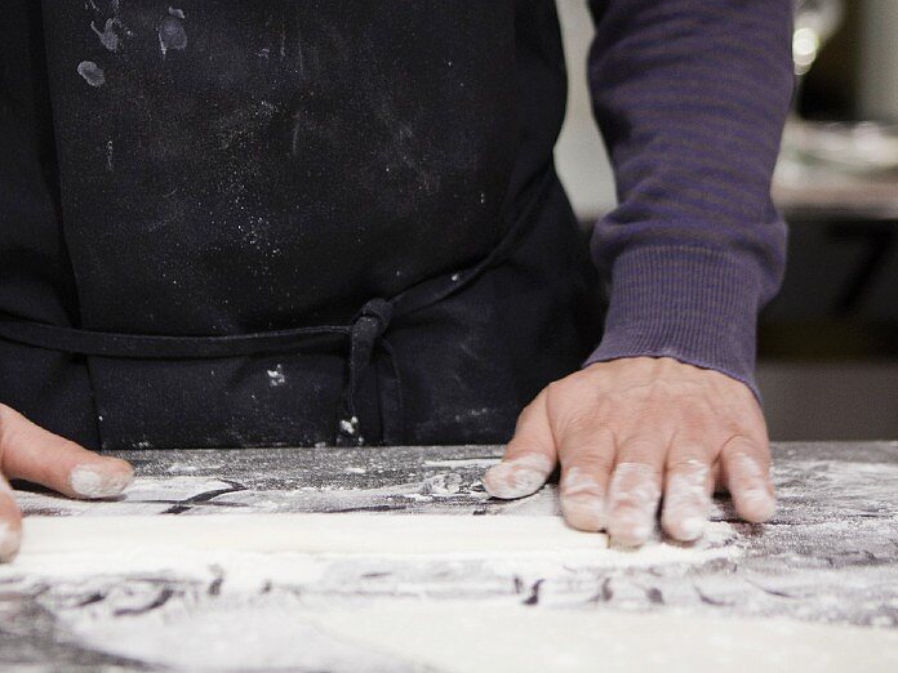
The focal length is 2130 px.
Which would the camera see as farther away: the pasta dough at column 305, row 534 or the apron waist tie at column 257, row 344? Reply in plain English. It would be the apron waist tie.
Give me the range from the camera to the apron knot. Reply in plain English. About 1092 millimeters.
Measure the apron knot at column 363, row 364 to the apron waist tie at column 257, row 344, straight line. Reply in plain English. The distance is about 56 millimeters.
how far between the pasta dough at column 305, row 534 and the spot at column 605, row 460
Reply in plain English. That's roughly 148 millimeters.
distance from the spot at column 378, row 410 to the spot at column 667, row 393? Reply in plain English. My estimate is 164 millimeters.
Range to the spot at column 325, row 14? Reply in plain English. 1062 millimeters or so.
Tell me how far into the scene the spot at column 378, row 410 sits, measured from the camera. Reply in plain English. 1108 millimeters or so.
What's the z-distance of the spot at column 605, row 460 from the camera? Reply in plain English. I'd estimate 984 millimeters.
